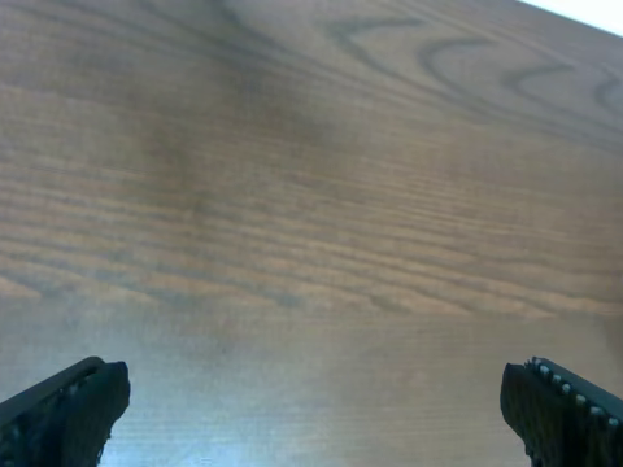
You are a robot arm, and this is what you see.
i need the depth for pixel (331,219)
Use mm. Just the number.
353
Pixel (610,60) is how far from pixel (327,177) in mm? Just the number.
416
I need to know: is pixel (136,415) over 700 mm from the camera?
No
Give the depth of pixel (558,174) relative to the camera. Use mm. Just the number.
447
